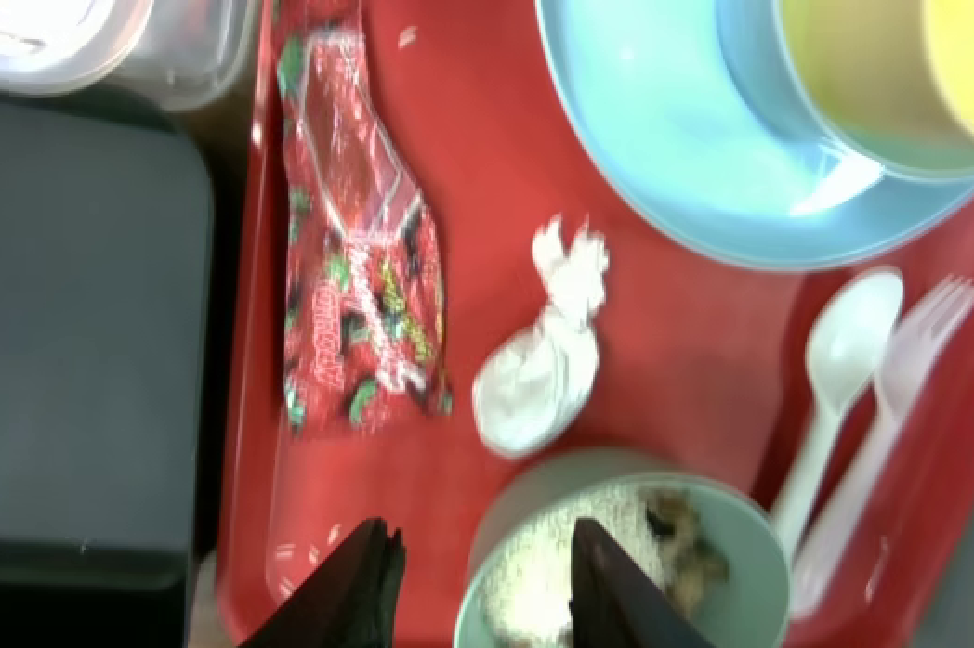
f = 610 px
How much more forward travel do the fingers need to be level with the red tray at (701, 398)? Measure in millimetres. Reply in plain English.
=> Around 128 mm forward.
How close are the fingertips to the pale blue bowl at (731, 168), distance-wise? Measure in millimetres. Reply in plain English.
=> I'd put it at 164 mm.
Does the extended centerline of the gripper come within 50 mm of the red tray?
=> no
